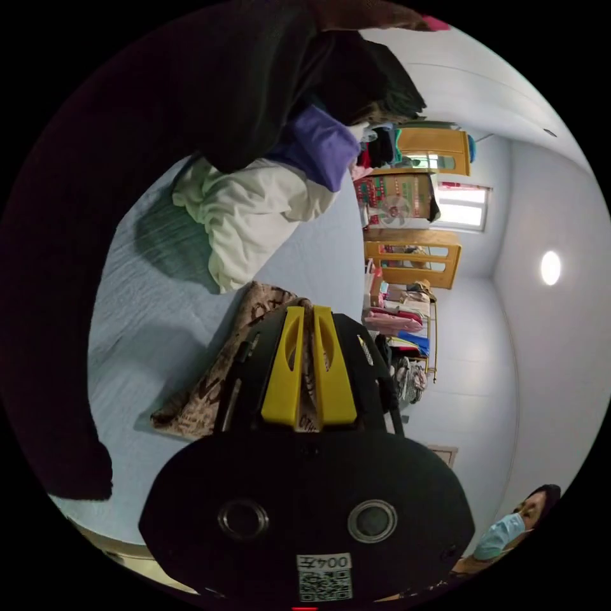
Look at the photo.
How far is the spot at pixel x=408, y=257 away from the spot at pixel x=331, y=277 in metres?
Answer:
About 3.35 metres.
How far is the spot at pixel x=277, y=174 away from the spot at pixel x=391, y=314 in metres?
Answer:
About 2.78 metres.
How far is the spot at pixel x=394, y=181 away from the spot at pixel x=417, y=292 in metres?
Answer:
About 1.87 metres.
Guess how far the spot at pixel x=277, y=174 is from the lens. Measure in metres.
Answer:
About 0.20 metres.
How far is the spot at pixel x=417, y=292 from where the picture was taken in metres?
Answer:
About 2.78 metres.
